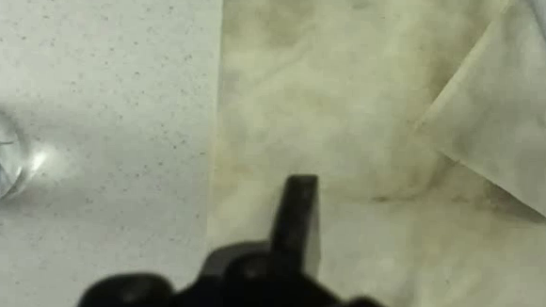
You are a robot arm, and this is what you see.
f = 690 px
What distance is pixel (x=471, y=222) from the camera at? 17.3 in
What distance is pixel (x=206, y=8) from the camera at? 16.3 in
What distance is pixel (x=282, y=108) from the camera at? 16.9 in
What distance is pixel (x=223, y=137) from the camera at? 17.3 in
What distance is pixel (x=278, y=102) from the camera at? 16.9 in
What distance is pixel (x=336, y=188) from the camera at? 17.4 in
